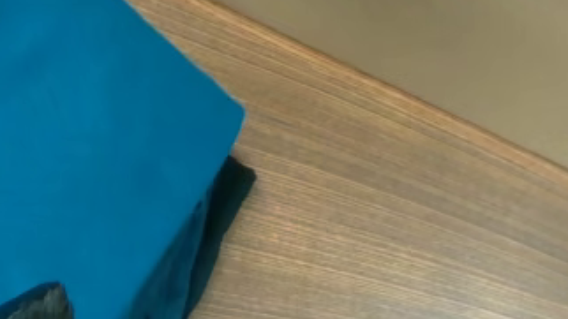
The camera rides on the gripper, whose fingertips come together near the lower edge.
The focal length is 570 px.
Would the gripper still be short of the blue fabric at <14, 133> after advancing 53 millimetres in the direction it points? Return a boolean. true
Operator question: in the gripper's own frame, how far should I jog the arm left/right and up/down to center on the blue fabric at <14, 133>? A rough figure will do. left by 0.13 metres and down by 0.03 metres
